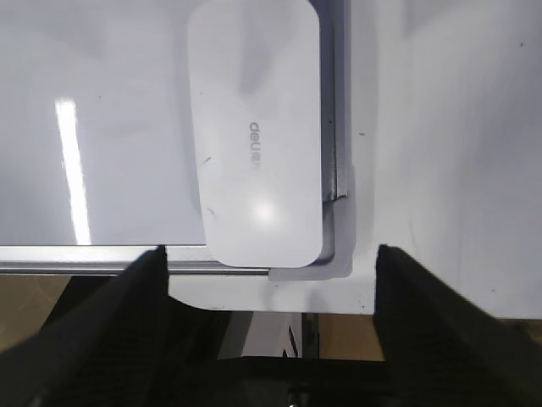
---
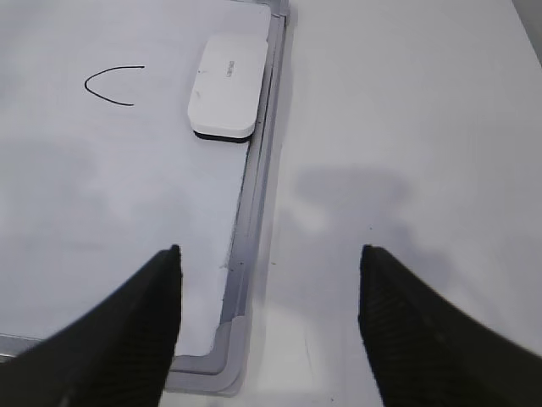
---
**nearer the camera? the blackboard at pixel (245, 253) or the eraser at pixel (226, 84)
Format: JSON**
{"estimate": "blackboard"}

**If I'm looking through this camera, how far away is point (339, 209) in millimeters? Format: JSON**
{"estimate_mm": 362}

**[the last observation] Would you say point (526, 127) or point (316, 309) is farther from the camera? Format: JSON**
{"estimate": "point (526, 127)"}

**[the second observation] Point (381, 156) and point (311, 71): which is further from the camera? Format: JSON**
{"estimate": "point (311, 71)"}

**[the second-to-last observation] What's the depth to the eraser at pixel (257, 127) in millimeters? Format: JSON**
{"estimate_mm": 192}

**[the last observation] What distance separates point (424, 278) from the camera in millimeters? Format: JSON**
{"estimate_mm": 332}

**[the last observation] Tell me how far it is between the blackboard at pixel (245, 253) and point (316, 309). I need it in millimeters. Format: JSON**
{"estimate_mm": 67}

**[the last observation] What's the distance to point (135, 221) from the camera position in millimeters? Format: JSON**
{"estimate_mm": 330}

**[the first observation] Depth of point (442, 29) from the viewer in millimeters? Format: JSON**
{"estimate_mm": 213}

